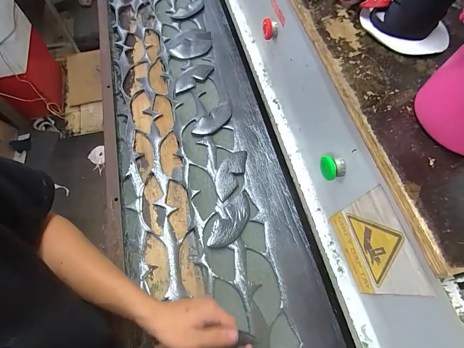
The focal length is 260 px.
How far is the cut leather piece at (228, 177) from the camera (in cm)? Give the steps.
Endpoints: (245, 150), (221, 201)
Physical size ≈ 13.4 cm
Apparent size = √((245 − 221)² + (201 − 150)²) = 56 px
Depth = focal length × physical size / apparent size = 260 × 13.4 / 56 = 62.2 cm
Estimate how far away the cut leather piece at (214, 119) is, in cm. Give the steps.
Endpoints: (192, 134), (231, 107)
Physical size ≈ 12.5 cm
Apparent size = √((231 − 192)² + (134 − 107)²) = 47 px
Depth = focal length × physical size / apparent size = 260 × 12.5 / 47 = 69.1 cm
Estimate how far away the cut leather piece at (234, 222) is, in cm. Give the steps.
Endpoints: (246, 196), (210, 247)
Physical size ≈ 13.8 cm
Apparent size = √((246 − 210)² + (247 − 196)²) = 62 px
Depth = focal length × physical size / apparent size = 260 × 13.8 / 62 = 57.9 cm
